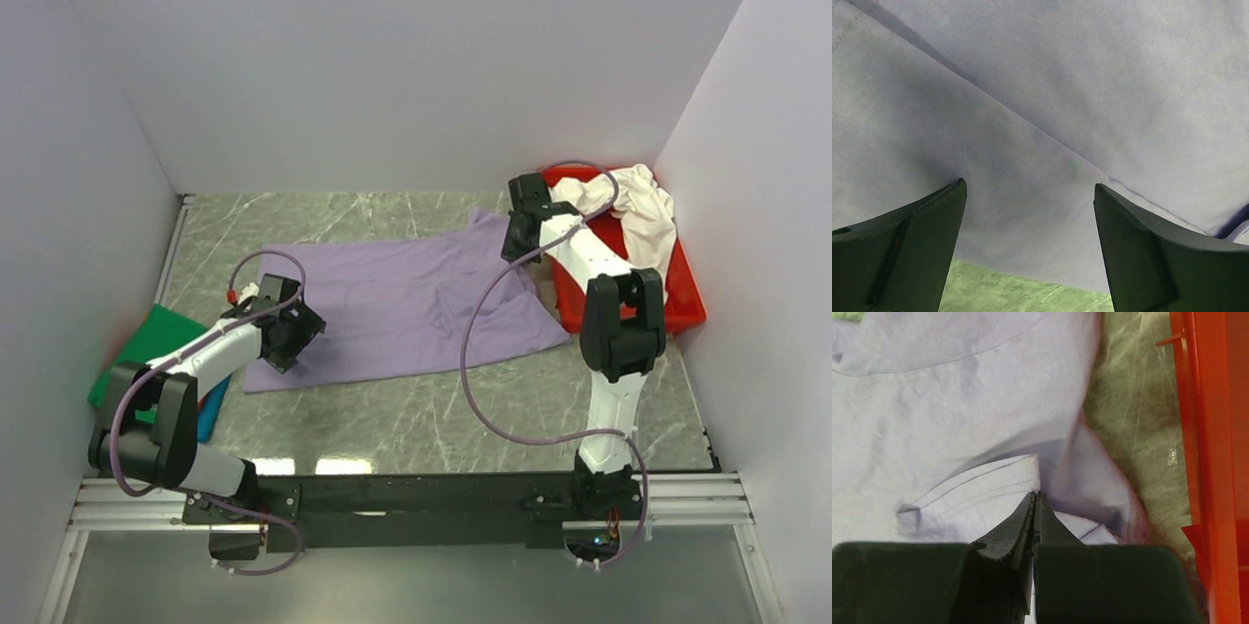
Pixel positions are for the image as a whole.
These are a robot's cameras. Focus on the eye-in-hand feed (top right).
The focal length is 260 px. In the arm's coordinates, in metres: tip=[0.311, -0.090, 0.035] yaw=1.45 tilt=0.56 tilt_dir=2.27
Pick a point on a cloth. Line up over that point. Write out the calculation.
Cloth: pixel (1060, 97)
Going straight down, the gripper lands at: (1016, 168)
Gap right in the picture ≈ 0.029 m
Gap up in the picture ≈ 0.045 m
Picture right, in the arm's axes = (cos(yaw), sin(yaw)) = (cos(1.45), sin(1.45)) = (0.121, 0.993)
Picture up, in the arm's axes = (-sin(yaw), cos(yaw)) = (-0.993, 0.121)
Move = gap right * picture right + gap up * picture up = 0.029 * (0.121, 0.993) + 0.045 * (-0.993, 0.121) = (-0.041, 0.034) m
Target = tip + move = (0.311, -0.090) + (-0.041, 0.034) = (0.270, -0.056) m
Length of the move = sqrt((-0.041)^2 + 0.034^2) = 0.053 m
Lined up already (within 0.02 m)? 0.053 >= 0.02, so no
